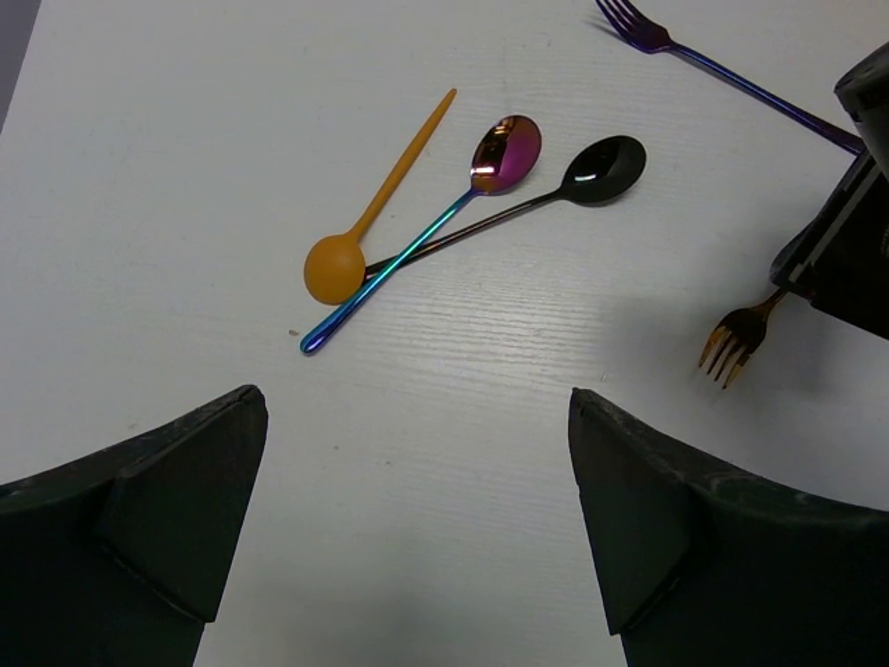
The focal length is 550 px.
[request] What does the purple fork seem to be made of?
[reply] Shiny coloured metal
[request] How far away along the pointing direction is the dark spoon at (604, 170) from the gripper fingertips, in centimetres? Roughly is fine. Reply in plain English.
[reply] 22 cm ahead.
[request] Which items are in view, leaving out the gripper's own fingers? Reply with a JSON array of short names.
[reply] ["matte orange spoon", "rainbow-coloured spoon", "black spoon", "purple-blue fork", "gold-brown fork", "black object at the right edge", "white tabletop"]
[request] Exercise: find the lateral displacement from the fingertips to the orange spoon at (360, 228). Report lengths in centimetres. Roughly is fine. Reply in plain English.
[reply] I'd say 4 cm to the left.
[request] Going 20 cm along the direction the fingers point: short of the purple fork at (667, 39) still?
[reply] Yep
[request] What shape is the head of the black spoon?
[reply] Oval
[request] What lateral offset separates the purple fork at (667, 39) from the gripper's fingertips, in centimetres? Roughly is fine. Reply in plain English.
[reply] Roughly 17 cm to the right for the purple fork at (667, 39).
